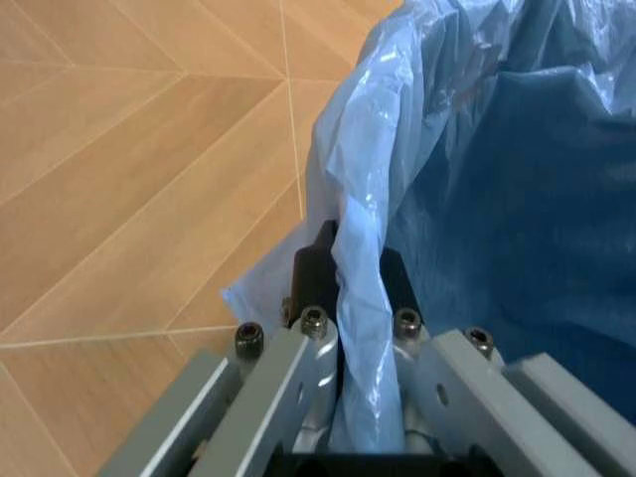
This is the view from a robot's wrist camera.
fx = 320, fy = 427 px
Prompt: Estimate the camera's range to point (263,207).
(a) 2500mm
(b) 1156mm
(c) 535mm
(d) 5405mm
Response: (c) 535mm

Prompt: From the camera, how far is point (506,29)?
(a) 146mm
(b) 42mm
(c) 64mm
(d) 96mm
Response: (a) 146mm

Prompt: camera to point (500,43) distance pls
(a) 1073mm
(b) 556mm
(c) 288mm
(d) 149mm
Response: (d) 149mm

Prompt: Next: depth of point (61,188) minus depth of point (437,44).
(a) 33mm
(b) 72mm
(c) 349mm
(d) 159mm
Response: (c) 349mm

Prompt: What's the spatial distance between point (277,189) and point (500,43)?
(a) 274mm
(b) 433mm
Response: (b) 433mm

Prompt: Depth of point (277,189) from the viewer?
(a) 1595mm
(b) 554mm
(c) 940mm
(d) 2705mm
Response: (b) 554mm

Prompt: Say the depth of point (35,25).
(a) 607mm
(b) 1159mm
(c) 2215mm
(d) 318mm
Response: (a) 607mm

